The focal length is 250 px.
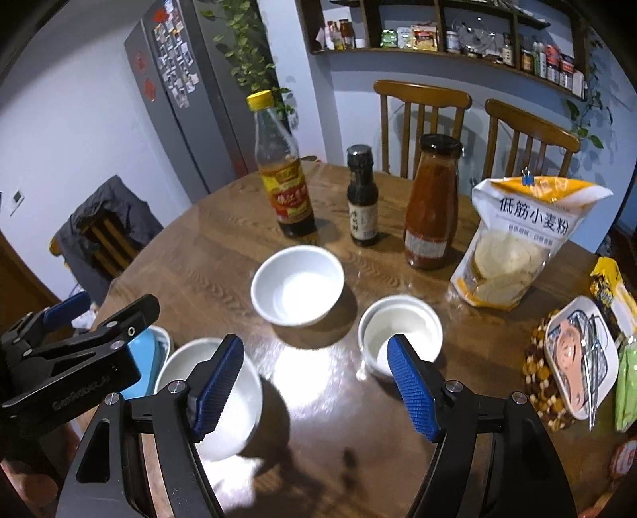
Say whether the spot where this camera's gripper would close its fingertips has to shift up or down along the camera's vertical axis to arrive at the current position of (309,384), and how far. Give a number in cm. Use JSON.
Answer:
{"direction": "down", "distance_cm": 9.3}

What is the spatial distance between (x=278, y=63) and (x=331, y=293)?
1.33 meters

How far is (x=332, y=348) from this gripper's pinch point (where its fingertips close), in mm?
167

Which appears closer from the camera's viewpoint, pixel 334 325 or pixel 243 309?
pixel 334 325

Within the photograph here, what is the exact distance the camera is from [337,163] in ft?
4.73

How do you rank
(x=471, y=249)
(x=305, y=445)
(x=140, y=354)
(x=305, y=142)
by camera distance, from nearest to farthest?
(x=305, y=445), (x=471, y=249), (x=140, y=354), (x=305, y=142)

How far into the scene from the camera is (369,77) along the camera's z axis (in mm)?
951

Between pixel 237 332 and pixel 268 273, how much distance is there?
9.4 cm

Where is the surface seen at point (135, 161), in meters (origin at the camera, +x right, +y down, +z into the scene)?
(-1.328, -0.814, 1.309)

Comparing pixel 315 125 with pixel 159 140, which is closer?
pixel 315 125

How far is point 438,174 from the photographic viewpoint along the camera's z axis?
0.22 metres

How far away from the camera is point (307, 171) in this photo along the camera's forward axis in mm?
569

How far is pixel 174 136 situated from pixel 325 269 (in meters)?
1.57

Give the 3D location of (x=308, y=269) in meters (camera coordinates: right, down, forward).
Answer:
(-0.011, -0.004, 0.343)

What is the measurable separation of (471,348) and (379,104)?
127.8cm

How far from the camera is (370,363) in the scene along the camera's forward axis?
8.18 inches

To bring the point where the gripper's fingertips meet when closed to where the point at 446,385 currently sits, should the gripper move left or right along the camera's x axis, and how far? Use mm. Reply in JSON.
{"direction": "right", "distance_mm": 46}

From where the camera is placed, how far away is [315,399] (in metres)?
0.25

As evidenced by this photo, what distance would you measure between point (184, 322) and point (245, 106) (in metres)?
1.16

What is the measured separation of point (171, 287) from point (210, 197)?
29.0cm

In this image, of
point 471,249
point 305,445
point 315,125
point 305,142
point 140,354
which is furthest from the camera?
point 305,142

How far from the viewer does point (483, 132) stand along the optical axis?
2.718 feet

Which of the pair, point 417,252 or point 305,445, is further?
point 417,252

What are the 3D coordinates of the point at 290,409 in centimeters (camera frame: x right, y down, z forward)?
(-3.0, 15.5, 24.6)

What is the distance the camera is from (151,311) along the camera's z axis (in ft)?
0.42

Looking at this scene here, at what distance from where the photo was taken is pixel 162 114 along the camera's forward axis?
1.11m

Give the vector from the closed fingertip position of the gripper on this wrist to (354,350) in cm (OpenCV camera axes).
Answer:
(4.4, 5.6, 15.1)
